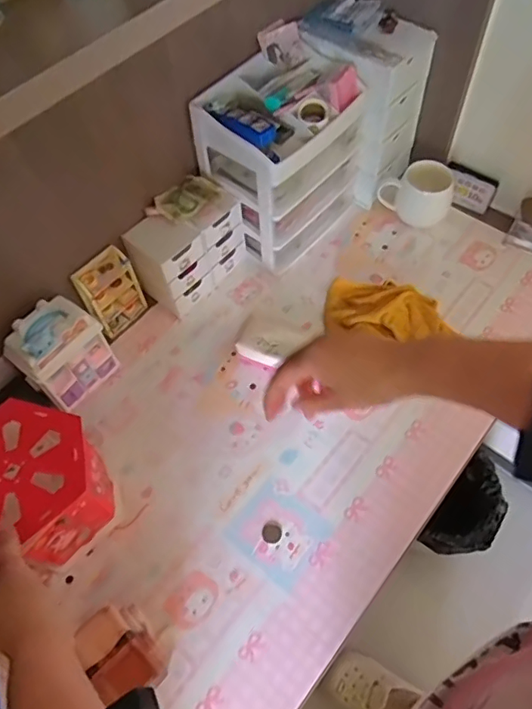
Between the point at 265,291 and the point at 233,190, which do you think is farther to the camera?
the point at 265,291

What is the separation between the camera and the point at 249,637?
60.6 centimetres

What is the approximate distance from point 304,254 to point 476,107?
0.34 meters

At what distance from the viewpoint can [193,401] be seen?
74.7 centimetres

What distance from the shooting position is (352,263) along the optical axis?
86.9cm

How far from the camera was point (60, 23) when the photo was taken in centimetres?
34.7

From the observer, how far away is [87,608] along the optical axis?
62.7 cm

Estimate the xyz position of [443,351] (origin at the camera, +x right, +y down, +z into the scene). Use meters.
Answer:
(0.141, -0.003, 0.427)

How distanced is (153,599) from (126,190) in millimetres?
518

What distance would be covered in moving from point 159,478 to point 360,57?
0.65m

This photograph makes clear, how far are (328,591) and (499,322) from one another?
0.47 m

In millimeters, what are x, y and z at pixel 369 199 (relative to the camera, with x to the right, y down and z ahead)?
(176, -264, 913)

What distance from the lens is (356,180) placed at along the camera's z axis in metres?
0.89

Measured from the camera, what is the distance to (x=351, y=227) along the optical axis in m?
0.92

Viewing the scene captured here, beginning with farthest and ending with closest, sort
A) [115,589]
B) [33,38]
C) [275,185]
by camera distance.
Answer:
[275,185] > [115,589] > [33,38]

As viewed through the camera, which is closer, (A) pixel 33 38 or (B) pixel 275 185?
(A) pixel 33 38

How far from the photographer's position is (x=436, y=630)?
1.14 m

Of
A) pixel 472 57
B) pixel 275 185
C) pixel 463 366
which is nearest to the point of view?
pixel 463 366

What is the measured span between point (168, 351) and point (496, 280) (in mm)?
525

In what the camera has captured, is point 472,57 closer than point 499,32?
No

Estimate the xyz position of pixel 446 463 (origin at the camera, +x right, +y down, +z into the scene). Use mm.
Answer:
(229, 138, 678)

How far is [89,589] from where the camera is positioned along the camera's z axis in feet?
2.09

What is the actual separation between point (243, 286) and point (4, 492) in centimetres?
46.1
